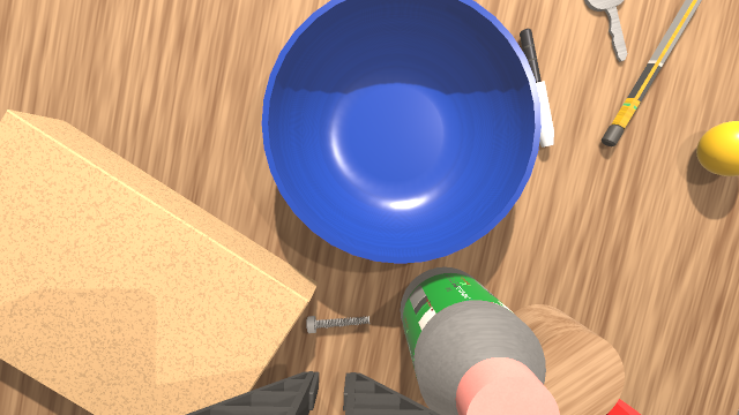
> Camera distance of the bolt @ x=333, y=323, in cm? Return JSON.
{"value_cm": 21.9}
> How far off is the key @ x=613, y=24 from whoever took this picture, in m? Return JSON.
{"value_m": 0.213}
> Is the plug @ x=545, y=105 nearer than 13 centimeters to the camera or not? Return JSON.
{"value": false}
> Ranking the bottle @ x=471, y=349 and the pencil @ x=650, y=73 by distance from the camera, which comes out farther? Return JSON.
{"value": "pencil"}
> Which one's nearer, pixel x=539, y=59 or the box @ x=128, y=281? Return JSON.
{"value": "box @ x=128, y=281"}
